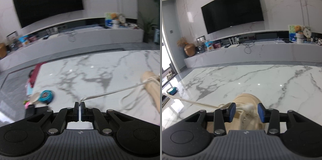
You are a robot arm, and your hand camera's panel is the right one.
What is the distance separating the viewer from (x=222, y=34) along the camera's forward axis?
176.3cm

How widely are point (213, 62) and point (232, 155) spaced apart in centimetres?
202.9

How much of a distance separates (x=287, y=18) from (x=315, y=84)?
1.464 meters

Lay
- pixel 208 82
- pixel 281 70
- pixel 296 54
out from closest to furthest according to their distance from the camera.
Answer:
pixel 281 70 → pixel 208 82 → pixel 296 54

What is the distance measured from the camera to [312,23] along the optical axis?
1012 mm

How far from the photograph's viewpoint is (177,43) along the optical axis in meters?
1.937

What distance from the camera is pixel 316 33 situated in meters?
1.073

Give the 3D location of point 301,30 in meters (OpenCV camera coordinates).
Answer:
(0.981, -0.840, 1.142)

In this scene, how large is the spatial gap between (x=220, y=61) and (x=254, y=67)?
1.434 meters

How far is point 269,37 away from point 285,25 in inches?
15.68

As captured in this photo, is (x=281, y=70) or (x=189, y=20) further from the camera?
(x=189, y=20)

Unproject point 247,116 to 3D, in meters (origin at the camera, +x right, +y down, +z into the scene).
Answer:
(0.010, 0.071, 0.168)

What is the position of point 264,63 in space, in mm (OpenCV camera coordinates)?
(371, -272, 1482)

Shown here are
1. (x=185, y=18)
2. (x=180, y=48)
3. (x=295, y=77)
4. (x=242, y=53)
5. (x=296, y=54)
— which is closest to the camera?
(x=295, y=77)

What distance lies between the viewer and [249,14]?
1276mm

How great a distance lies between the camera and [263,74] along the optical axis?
454 mm

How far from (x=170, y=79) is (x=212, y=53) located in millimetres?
1638

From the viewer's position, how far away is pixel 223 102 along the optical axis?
345 mm

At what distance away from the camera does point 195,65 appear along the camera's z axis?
2.217m

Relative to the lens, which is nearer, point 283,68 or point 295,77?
point 295,77

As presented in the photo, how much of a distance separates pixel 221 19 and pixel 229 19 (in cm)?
16.8

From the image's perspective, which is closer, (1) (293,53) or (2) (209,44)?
(1) (293,53)

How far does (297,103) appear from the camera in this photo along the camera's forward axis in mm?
258
